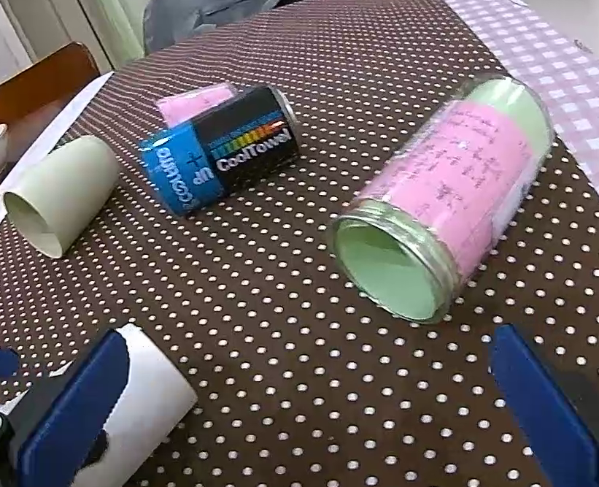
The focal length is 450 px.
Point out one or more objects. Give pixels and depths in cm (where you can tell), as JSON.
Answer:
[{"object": "blue-and-black CoolTowel can", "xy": [220, 160], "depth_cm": 31.4}, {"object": "glass jar", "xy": [443, 196]}]

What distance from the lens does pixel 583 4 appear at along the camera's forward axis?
6.286ft

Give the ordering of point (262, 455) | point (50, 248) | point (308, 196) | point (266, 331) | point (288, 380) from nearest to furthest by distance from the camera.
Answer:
point (262, 455) < point (288, 380) < point (266, 331) < point (308, 196) < point (50, 248)

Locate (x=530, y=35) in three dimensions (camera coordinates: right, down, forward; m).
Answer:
(0.238, -0.208, 0.382)

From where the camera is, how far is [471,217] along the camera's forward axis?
18.6 centimetres

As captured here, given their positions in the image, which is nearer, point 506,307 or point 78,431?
point 78,431

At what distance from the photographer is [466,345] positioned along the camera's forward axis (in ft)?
0.651

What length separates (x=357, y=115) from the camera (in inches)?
14.75

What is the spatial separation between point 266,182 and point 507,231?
0.184 m

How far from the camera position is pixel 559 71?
0.324m

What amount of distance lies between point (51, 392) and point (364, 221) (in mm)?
141

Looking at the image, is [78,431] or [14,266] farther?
[14,266]

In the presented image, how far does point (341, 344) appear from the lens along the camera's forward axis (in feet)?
0.733

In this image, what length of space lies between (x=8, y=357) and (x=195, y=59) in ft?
1.869

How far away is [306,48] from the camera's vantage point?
1.725 ft

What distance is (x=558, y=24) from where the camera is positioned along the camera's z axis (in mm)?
1833

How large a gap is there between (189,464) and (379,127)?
0.278 meters

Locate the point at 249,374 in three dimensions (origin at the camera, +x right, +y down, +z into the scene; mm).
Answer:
(-26, 69, 229)
